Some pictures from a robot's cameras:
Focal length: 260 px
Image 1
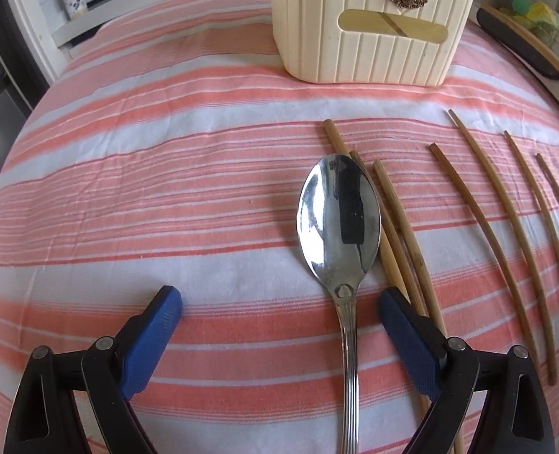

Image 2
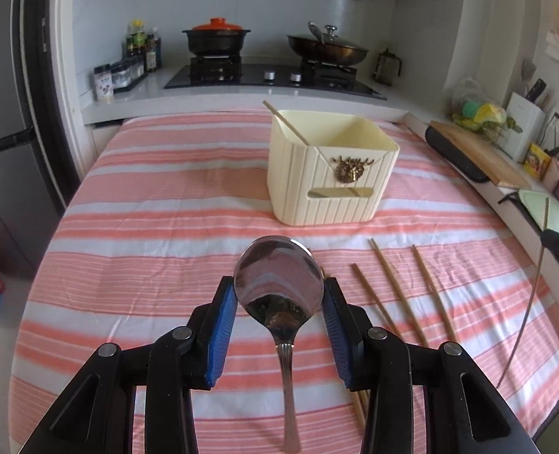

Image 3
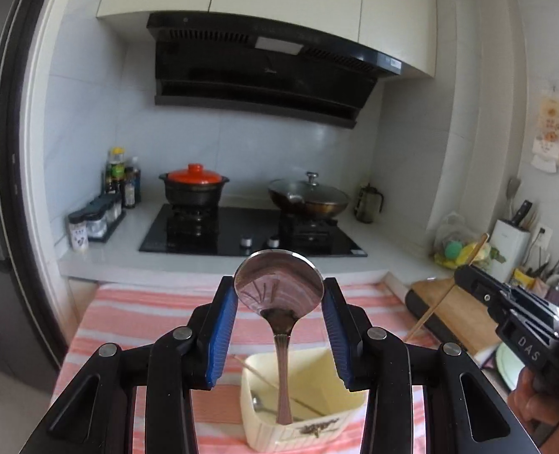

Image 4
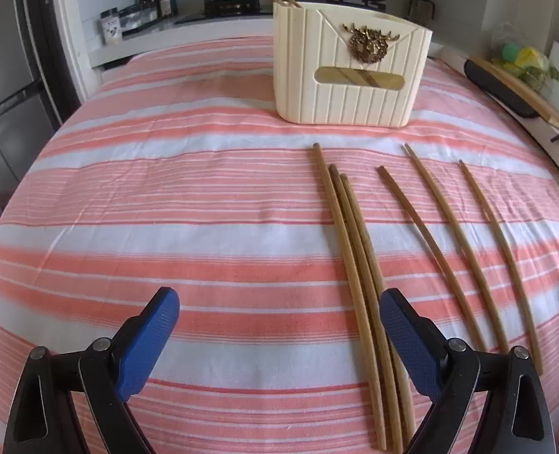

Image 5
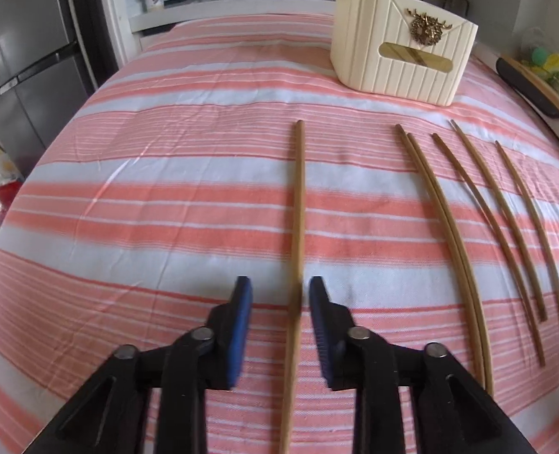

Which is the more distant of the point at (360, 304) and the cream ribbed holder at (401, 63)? cream ribbed holder at (401, 63)
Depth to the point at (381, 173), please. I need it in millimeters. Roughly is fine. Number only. 181
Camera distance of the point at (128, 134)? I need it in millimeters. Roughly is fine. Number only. 206
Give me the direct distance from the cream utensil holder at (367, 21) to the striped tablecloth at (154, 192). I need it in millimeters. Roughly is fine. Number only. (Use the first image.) 182
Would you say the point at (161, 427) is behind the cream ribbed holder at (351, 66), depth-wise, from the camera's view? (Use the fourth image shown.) no
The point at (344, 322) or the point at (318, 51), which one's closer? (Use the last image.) point at (344, 322)
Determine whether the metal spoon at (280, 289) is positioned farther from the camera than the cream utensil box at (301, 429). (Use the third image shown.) no
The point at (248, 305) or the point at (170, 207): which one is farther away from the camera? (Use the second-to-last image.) point at (170, 207)
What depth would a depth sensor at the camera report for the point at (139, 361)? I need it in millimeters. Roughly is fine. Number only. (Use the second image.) 67
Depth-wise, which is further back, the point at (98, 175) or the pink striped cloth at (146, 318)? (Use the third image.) point at (98, 175)
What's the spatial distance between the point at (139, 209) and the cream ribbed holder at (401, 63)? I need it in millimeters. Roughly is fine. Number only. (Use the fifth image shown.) 290
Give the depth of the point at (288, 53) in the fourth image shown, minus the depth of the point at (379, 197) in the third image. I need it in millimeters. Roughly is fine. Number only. -968
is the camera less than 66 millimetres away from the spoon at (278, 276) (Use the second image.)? no
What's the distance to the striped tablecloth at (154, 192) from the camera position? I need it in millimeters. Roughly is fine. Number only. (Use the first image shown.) 138
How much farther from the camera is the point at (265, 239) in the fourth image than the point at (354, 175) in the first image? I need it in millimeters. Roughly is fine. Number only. 52
